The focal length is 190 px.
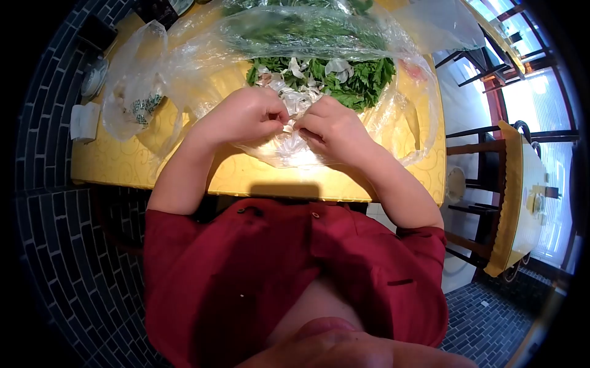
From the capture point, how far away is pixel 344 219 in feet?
0.908

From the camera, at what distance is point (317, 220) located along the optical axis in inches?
10.38

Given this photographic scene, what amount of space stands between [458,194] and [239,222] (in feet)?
4.245

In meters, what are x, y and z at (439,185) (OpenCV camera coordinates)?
(0.322, -0.004, 0.337)

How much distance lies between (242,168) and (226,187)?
4.6 centimetres

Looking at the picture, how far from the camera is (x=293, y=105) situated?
0.934 ft

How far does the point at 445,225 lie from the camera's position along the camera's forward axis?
112.5 cm

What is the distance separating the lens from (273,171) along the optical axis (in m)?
0.329

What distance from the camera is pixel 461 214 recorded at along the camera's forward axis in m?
1.134

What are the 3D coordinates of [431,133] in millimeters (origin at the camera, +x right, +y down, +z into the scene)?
(251, -101, 275)

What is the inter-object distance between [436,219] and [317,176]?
241mm

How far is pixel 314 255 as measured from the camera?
213 mm

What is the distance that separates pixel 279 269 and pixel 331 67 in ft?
0.975

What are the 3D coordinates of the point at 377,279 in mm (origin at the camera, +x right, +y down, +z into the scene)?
(87, 99, 174)

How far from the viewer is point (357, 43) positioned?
0.202 metres

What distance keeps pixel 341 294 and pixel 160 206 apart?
28.8cm

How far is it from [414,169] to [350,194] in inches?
6.20

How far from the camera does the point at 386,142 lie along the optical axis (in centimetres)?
32.7
